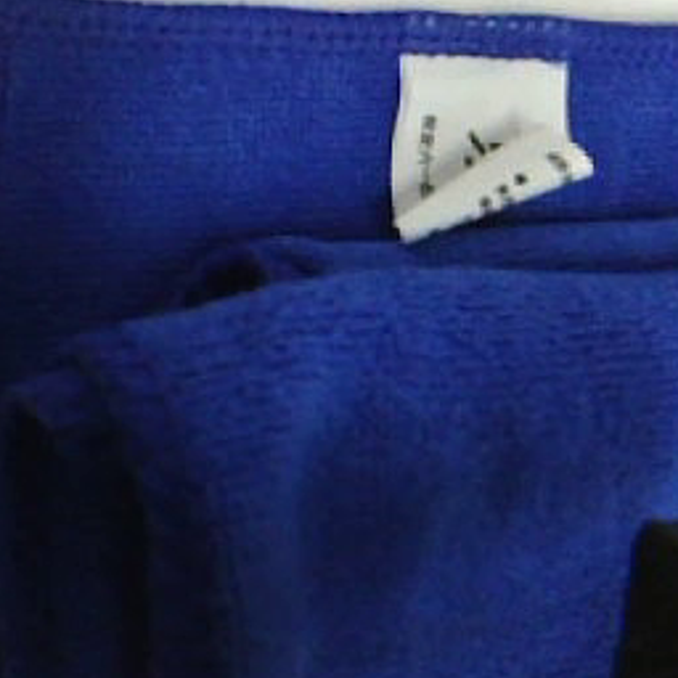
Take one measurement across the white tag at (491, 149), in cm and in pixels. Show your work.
Actual span ≈ 2.0 cm
Edges: (491, 59), (491, 213)
Span in pixels = 213 − 59 = 154 px
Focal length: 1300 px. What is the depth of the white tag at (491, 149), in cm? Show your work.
Depth = focal length × actual span ÷ span in pixels = 1300 × 2.0 ÷ 154 = 16.9 cm
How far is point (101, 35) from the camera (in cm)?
15.3
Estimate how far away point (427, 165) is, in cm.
17.1
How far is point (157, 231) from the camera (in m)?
0.158
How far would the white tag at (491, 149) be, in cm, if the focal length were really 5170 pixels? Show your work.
Depth = focal length × actual span ÷ span in pixels = 5170 × 2.0 ÷ 154 = 67.1 cm
